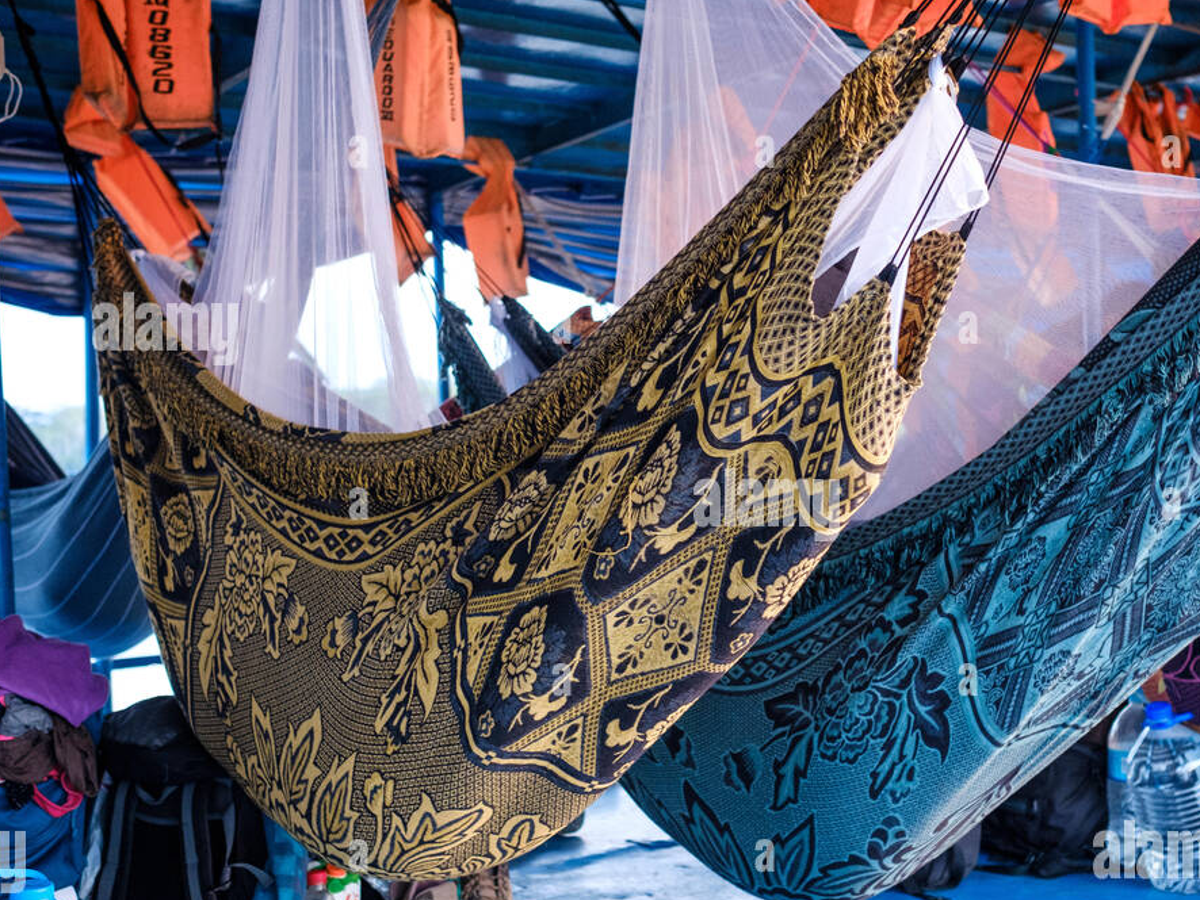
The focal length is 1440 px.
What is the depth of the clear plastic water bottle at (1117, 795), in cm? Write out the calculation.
Edges: (1130, 698), (1117, 877)
Actual size ≈ 38.8 cm
Size in pixels = √((1130 - 1117)² + (877 - 698)²) = 179 px
Depth = focal length · actual size / size in pixels = 1440 · 38.8 / 179 = 312.1 cm
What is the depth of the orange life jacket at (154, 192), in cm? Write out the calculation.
Edges: (102, 156), (189, 259)
Actual size ≈ 34.3 cm
Size in pixels = √((189 - 102)² + (259 - 156)²) = 135 px
Depth = focal length · actual size / size in pixels = 1440 · 34.3 / 135 = 365.9 cm
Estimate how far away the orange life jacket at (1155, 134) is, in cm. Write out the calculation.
Edges: (1134, 81), (1166, 173)
Actual size ≈ 31.1 cm
Size in pixels = √((1166 - 1134)² + (173 - 81)²) = 97 px
Depth = focal length · actual size / size in pixels = 1440 · 31.1 / 97 = 461.7 cm
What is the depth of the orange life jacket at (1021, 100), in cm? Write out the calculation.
Edges: (1030, 31), (1017, 145)
Actual size ≈ 30.7 cm
Size in pixels = √((1030 - 1017)² + (145 - 31)²) = 115 px
Depth = focal length · actual size / size in pixels = 1440 · 30.7 / 115 = 384.4 cm
